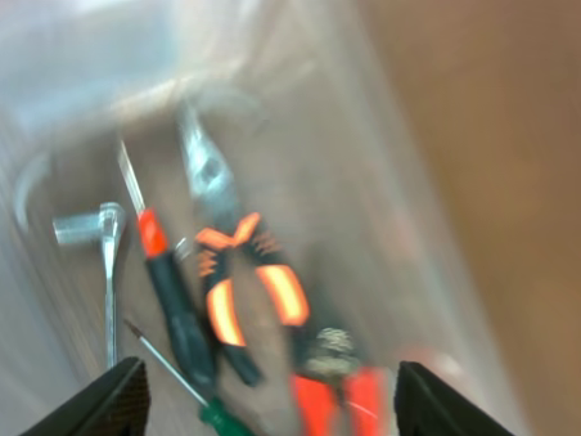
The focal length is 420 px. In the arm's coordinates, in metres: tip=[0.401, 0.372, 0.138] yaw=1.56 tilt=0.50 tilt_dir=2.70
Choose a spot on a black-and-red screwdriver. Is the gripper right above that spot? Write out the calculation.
Black-and-red screwdriver: at (185, 329)
Going straight down, the gripper lands at: (215, 293)
Gap right in the picture ≈ -0.017 m
Gap up in the picture ≈ -0.019 m
Picture right, in the arm's axes = (cos(yaw), sin(yaw)) = (cos(1.56), sin(1.56)) = (0.011, 1.000)
Picture up, in the arm's axes = (-sin(yaw), cos(yaw)) = (-1.000, 0.011)
Move = gap right × picture right + gap up × picture up = -0.017 × (0.011, 1.000) + (-0.019) × (-1.000, 0.011) = (0.019, -0.017) m
New position = tip + move = (0.401, 0.372) + (0.019, -0.017) = (0.420, 0.355) m
Distance to move = √(0.019² + (-0.017)²) = 0.025 m
Lined up (within 0.02 m)? 0.025 ≥ 0.02, so no
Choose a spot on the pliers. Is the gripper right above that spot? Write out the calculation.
Pliers: at (333, 380)
Going straight down, the gripper lands at: (215, 293)
Gap right in the picture ≈ 0.072 m
Gap up in the picture ≈ -0.054 m
Picture right, in the arm's axes = (cos(yaw), sin(yaw)) = (cos(1.56), sin(1.56)) = (0.011, 1.000)
Picture up, in the arm's axes = (-sin(yaw), cos(yaw)) = (-1.000, 0.011)
Move = gap right × picture right + gap up × picture up = 0.072 × (0.011, 1.000) + (-0.054) × (-1.000, 0.011) = (0.055, 0.071) m
New position = tip + move = (0.401, 0.372) + (0.055, 0.071) = (0.456, 0.443) m
Distance to move = √(0.055² + 0.071²) = 0.090 m
Lined up (within 0.02 m)? 0.090 ≥ 0.02, so no
